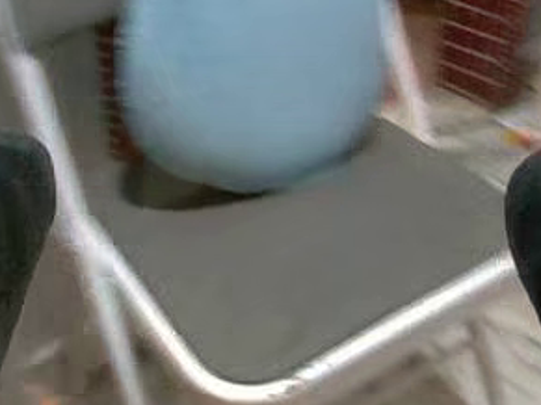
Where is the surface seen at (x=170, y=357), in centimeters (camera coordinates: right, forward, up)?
(-8.4, 64.4, -12.8)

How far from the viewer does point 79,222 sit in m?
0.72

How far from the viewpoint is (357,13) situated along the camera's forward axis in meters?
0.78

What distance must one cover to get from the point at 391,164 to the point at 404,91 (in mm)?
96

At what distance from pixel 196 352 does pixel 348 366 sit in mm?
126

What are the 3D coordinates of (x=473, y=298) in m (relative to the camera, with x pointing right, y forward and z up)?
(0.181, 0.699, -0.084)

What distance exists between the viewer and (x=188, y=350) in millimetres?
648

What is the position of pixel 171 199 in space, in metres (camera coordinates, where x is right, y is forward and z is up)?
(-0.105, 0.805, 0.004)

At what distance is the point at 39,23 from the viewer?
0.69m

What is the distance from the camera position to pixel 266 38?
74.3 cm

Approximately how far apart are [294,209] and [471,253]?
0.591ft

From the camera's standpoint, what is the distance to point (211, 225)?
2.552 ft

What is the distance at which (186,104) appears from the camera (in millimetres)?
731

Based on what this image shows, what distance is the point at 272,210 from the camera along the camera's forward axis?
0.79 metres

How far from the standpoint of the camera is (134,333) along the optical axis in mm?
724
